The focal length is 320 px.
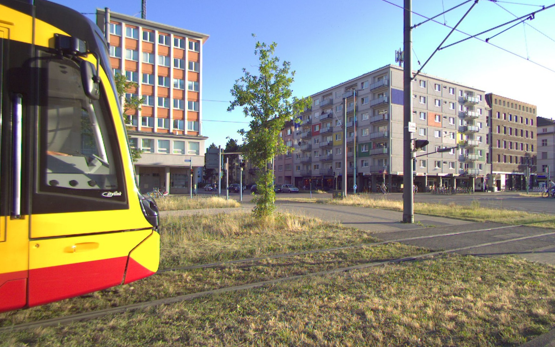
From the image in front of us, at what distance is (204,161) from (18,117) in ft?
120

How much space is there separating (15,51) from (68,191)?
1407 millimetres

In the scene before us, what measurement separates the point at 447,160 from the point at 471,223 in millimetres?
57992

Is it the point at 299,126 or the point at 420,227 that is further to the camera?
the point at 299,126

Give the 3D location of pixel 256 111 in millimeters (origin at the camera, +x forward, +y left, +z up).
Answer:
(10325, 662, 1877)

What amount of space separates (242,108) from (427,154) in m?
57.8

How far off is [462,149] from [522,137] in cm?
2579

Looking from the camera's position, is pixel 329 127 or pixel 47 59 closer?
pixel 47 59

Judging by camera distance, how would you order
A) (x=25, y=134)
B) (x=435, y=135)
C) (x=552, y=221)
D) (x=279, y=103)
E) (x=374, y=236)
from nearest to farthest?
(x=25, y=134) → (x=374, y=236) → (x=279, y=103) → (x=552, y=221) → (x=435, y=135)

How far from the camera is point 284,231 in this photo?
931cm

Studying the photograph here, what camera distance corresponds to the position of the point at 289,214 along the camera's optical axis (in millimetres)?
12122

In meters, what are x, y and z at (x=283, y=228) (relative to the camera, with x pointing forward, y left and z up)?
(9.65, -0.19, -1.58)

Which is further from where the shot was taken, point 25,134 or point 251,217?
point 251,217

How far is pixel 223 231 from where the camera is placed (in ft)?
30.0

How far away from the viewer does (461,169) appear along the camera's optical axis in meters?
65.3

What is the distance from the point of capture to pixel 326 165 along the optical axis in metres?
70.1

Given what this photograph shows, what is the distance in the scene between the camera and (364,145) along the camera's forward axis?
197 ft

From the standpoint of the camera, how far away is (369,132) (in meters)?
57.7

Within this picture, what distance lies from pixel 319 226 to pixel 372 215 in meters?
3.64

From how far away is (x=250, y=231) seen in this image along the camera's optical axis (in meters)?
9.16

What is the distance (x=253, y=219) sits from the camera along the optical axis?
993 cm

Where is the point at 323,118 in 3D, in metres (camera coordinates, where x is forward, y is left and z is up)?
(70.46, -10.09, 11.33)

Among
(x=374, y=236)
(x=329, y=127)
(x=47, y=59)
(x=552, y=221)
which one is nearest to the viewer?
(x=47, y=59)
